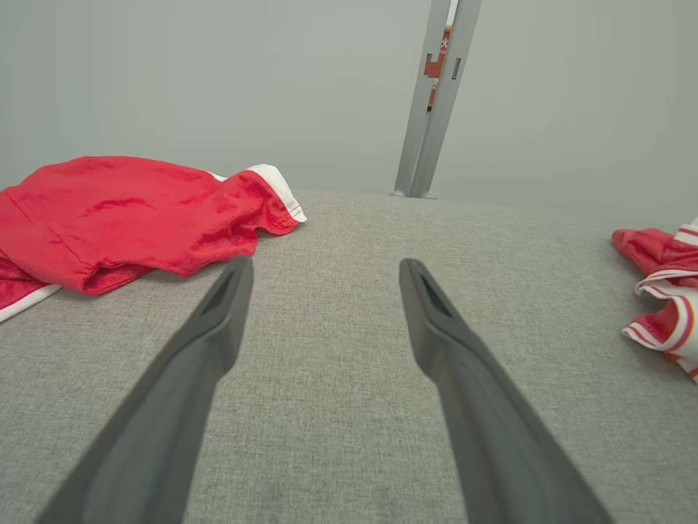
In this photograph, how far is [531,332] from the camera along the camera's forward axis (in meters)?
0.26

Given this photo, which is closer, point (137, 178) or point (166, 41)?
point (137, 178)

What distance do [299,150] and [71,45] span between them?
0.43 meters

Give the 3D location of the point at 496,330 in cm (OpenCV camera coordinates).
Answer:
(10.1, 4.7, 25.5)

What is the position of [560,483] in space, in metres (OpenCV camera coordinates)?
(0.031, 0.032, 0.055)

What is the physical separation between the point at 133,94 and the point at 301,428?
675 millimetres

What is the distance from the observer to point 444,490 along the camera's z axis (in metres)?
0.17

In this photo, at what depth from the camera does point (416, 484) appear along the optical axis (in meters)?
0.17

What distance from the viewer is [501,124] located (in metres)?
0.69

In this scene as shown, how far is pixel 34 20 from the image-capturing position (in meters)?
0.51

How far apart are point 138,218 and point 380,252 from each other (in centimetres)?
21.2

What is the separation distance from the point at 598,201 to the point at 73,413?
3.097ft

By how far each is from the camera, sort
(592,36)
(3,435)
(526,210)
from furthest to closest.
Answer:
(592,36)
(526,210)
(3,435)

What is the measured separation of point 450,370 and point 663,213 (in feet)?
3.32

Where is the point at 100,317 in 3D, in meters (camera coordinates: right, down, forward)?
(-0.165, 0.037, 0.220)

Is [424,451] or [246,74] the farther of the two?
[246,74]

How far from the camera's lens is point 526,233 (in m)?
0.38

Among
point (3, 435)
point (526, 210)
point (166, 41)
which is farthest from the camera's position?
point (166, 41)

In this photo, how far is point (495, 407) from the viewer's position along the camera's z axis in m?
0.07

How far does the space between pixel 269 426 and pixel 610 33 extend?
79.5 cm

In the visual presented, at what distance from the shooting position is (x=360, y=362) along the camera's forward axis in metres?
0.22

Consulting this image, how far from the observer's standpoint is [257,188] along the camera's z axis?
325 millimetres
